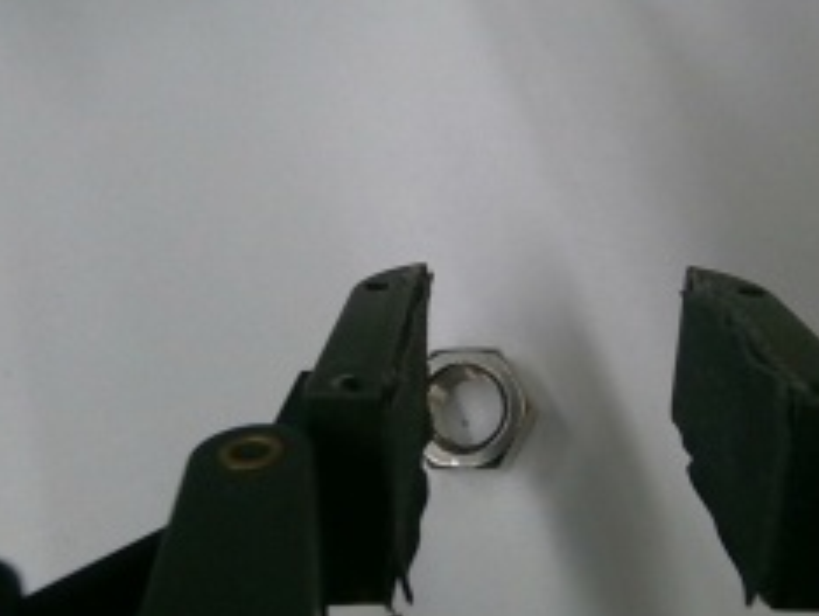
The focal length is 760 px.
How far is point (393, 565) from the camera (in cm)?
7.6
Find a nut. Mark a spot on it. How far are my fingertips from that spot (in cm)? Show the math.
Where the fingertips would meet: at (538, 327), depth ≈ 11.2 cm
Nut: at (477, 453), depth ≈ 13.3 cm
Ahead = object depth - fingertip depth = 13.3 - 11.2 = 2.1 cm
Right of the fingertips ≈ -0.9 cm
Down from the fingertips ≈ 2.3 cm
Straight-line distance = √(ahead² + right² + down²) = √(2.1² + (-0.9)² + 2.3²) = 3.2 cm
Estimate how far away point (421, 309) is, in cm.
9.6
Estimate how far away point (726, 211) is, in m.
0.145
